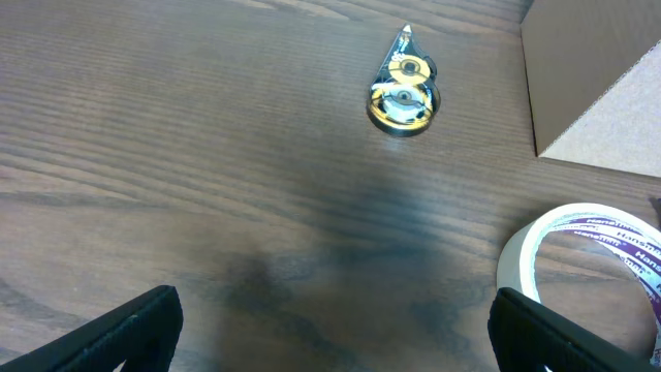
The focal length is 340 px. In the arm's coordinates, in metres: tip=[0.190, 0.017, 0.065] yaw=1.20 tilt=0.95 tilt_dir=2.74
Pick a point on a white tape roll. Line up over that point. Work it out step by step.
White tape roll: at (595, 221)
Going straight down, the gripper lands at: (323, 330)
Gap right in the picture ≈ 0.142 m
Gap up in the picture ≈ 0.052 m
Picture right, in the arm's axes = (cos(yaw), sin(yaw)) = (cos(1.20), sin(1.20)) = (0.362, 0.932)
Picture up, in the arm's axes = (-sin(yaw), cos(yaw)) = (-0.932, 0.362)
Move = gap right · picture right + gap up · picture up = 0.142 · (0.362, 0.932) + 0.052 · (-0.932, 0.362) = (0.003, 0.151) m
Goal = tip + move = (0.190, 0.017) + (0.003, 0.151) = (0.193, 0.168) m
Distance to move = √(0.003² + 0.151²) = 0.151 m
Already lined up (within 0.02 m)? 0.151 ≥ 0.02, so no
